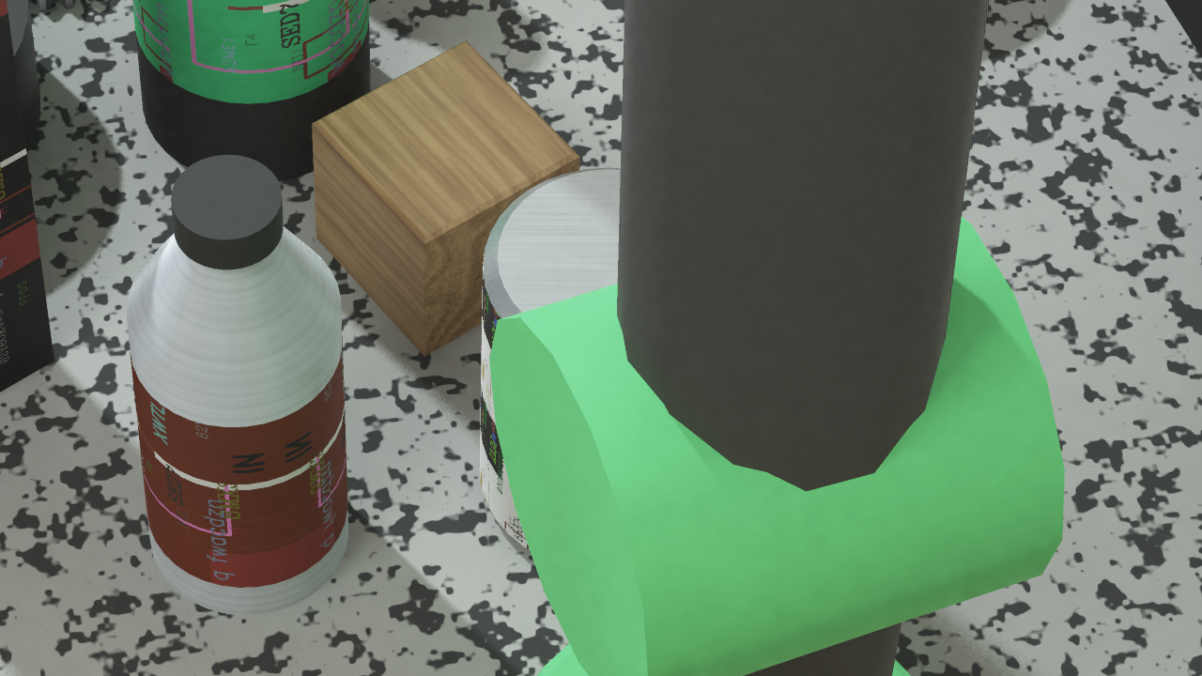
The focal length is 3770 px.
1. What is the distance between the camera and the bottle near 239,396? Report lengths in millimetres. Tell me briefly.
Approximately 1046 mm.
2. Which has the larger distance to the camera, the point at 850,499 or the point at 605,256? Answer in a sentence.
The point at 605,256 is the farther one.
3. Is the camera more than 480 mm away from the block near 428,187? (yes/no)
yes
